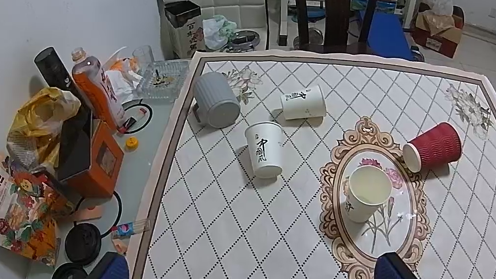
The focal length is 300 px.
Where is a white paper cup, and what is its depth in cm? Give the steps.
Pixel: (265, 138)
Edge pixels: (263, 122), (263, 178)
Span in pixels = 178 - 122 = 56 px
Actual span ≈ 10.8 cm
Depth = focal length * actual span / span in pixels = 300 * 10.8 / 56 = 57.9 cm
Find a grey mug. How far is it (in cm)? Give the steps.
Pixel: (216, 109)
Edge pixels: (200, 76), (225, 127)
Span in pixels = sqrt((225 - 200)^2 + (127 - 76)^2) = 57 px
Actual span ≈ 13.0 cm
Depth = focal length * actual span / span in pixels = 300 * 13.0 / 57 = 68.4 cm
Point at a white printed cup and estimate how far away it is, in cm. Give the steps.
Pixel: (300, 104)
Edge pixels: (282, 109), (324, 100)
Span in pixels = sqrt((324 - 282)^2 + (109 - 100)^2) = 43 px
Actual span ≈ 9.3 cm
Depth = focal length * actual span / span in pixels = 300 * 9.3 / 43 = 64.9 cm
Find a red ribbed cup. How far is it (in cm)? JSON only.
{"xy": [438, 146], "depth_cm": 51.7}
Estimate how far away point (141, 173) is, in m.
0.63
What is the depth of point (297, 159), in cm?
61.2
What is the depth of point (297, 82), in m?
0.74
